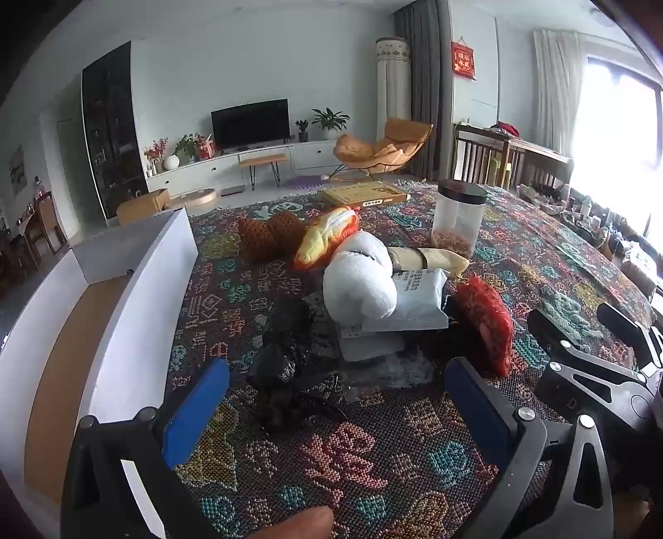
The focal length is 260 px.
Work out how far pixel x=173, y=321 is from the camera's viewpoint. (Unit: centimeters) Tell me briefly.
Approximately 28.9 centimetres.

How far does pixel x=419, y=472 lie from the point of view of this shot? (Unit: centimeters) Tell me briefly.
Somewhere near 15.9 centimetres.

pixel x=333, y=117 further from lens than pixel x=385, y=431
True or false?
true

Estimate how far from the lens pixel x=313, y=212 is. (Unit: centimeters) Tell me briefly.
It's about 56.5 centimetres away.

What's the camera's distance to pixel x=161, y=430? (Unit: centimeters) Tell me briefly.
5.5 centimetres from the camera.

